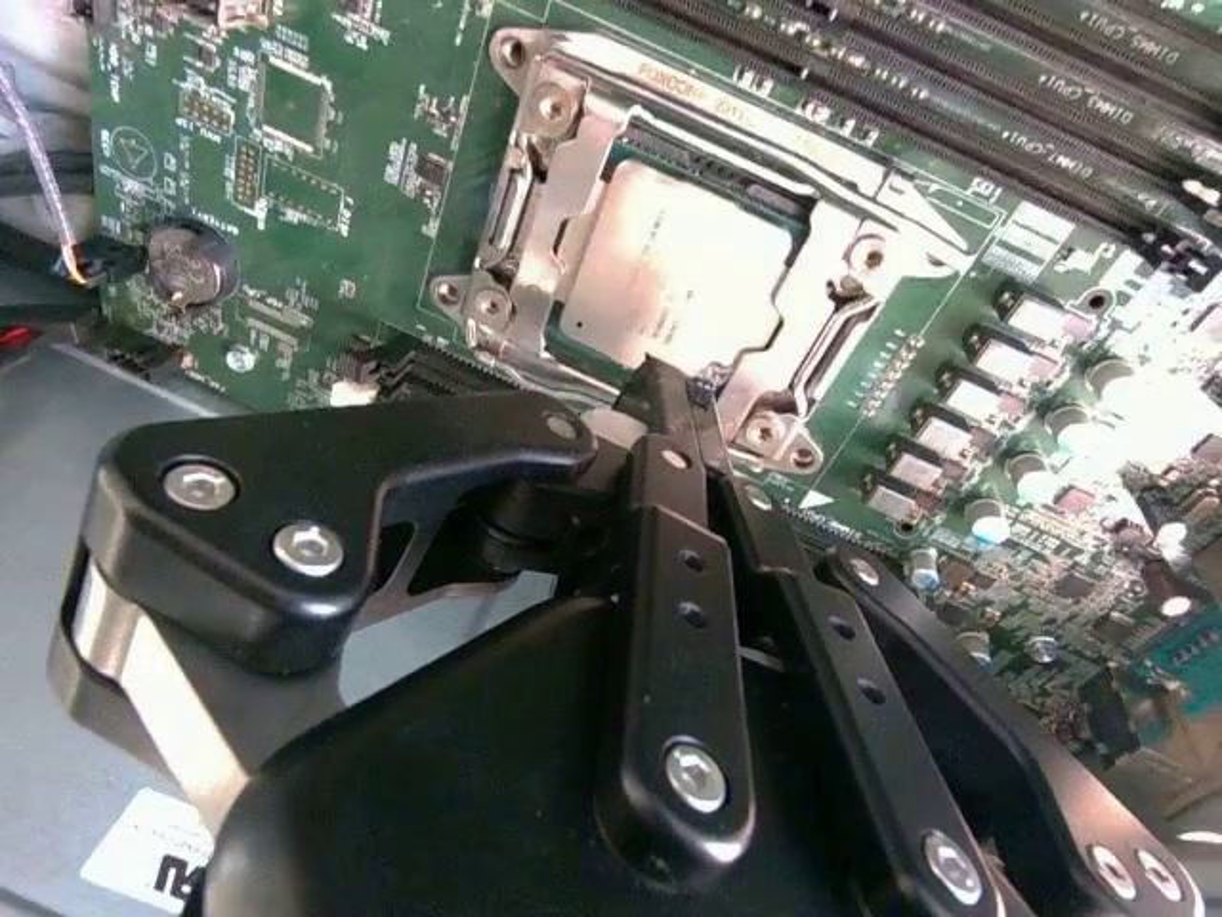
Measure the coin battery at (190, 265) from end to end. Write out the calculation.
True span ≈ 2.1 cm
Endpoints: (180, 221), (201, 306)
Apparent span = sqrt((201 - 180)^2 + (306 - 221)^2) = 88 px
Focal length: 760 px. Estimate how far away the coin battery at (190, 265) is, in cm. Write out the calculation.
Distance = focal length * true span / apparent span = 760 * 2.1 / 88 = 18.1 cm
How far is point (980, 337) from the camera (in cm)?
15.6
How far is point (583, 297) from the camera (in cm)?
16.6
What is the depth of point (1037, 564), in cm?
18.4
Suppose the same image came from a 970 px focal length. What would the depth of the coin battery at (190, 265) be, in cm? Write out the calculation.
Distance = focal length * true span / apparent span = 970 * 2.1 / 88 = 23.1 cm
